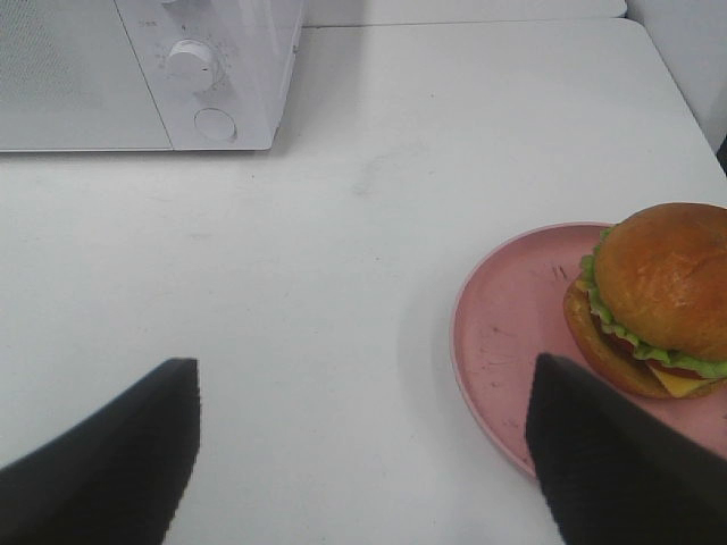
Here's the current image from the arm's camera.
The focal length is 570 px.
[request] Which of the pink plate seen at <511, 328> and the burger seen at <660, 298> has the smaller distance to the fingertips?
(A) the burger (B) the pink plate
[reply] A
